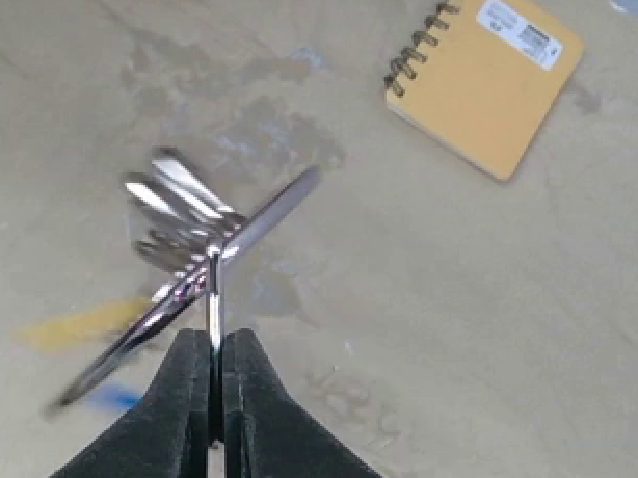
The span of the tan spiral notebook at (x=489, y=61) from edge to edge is 82 millimetres.
